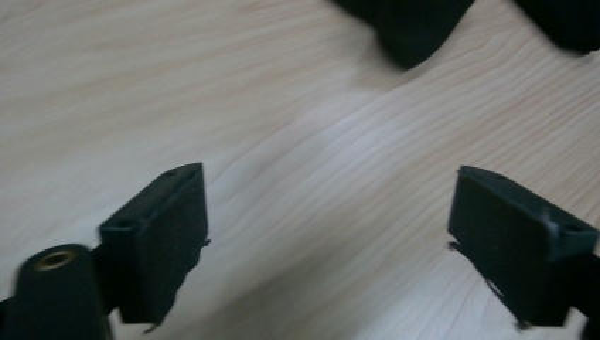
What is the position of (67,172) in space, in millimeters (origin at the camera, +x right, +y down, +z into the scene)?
(-111, 1, 145)

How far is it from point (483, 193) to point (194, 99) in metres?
0.147

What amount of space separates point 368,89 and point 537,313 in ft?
0.477

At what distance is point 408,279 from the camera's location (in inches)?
5.54

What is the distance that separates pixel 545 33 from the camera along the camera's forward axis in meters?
0.230

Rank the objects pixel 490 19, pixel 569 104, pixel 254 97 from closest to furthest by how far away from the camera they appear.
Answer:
pixel 254 97
pixel 569 104
pixel 490 19

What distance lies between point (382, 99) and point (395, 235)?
82 millimetres

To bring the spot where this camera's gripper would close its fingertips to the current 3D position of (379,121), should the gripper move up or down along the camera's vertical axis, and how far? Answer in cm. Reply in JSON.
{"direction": "up", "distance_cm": 3.6}

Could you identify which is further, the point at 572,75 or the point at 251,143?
the point at 572,75

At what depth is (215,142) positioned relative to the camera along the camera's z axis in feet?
0.526

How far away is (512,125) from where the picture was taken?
18.7cm

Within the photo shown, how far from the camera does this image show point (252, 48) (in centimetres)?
19.1

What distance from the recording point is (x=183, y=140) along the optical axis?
159 millimetres

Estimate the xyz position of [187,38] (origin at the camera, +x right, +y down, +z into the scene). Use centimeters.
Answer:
(-7.0, -8.1, 18.9)

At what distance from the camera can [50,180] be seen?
0.143 meters

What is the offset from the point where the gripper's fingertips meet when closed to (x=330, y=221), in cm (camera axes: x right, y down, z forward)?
(0.5, 1.7, 3.5)

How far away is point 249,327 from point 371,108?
131mm

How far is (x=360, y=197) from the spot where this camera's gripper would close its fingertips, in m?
0.047

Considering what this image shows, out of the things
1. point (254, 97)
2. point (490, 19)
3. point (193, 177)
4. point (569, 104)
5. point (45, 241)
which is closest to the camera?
point (193, 177)

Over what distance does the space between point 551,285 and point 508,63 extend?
0.658 ft

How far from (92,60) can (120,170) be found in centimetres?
7.6

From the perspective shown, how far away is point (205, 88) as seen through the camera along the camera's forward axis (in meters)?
0.175

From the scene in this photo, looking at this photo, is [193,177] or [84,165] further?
[84,165]

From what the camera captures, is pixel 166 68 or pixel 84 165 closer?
pixel 84 165

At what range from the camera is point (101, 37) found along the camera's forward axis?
183mm

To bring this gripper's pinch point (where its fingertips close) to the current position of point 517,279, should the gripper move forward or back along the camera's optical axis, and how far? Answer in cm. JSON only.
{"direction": "back", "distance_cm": 4.3}

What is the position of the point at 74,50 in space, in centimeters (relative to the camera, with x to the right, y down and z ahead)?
(-13.1, -7.0, 17.6)
